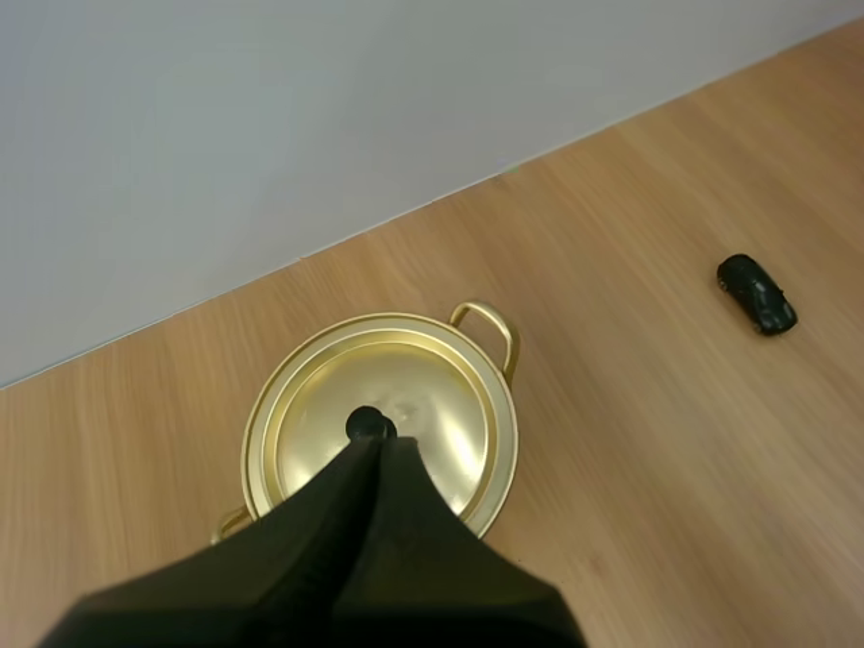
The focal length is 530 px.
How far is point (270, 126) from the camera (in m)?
0.351
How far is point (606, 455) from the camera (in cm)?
36.1
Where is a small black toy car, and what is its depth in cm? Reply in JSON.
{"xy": [756, 292], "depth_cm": 38.2}
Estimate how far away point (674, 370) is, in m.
0.383
